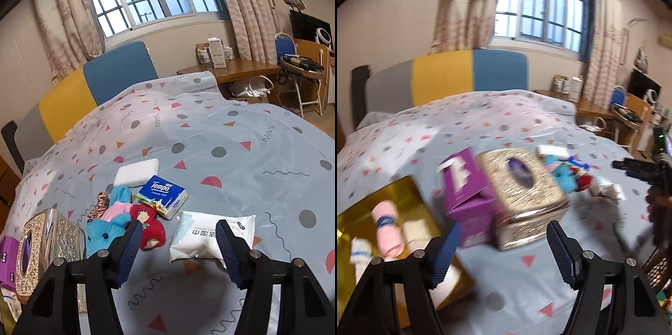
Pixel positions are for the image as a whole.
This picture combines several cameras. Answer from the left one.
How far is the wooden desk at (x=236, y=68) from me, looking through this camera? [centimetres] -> Depth: 70.0 cm.
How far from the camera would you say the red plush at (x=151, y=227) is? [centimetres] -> That's 20.5 cm.
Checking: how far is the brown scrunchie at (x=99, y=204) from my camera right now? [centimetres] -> Approximately 27.5 cm.
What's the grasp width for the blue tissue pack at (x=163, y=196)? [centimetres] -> I'd say 5.3 cm.
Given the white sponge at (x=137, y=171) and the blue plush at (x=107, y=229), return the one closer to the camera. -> The blue plush, I think.
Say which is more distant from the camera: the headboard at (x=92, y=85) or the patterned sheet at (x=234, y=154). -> Farther: the headboard
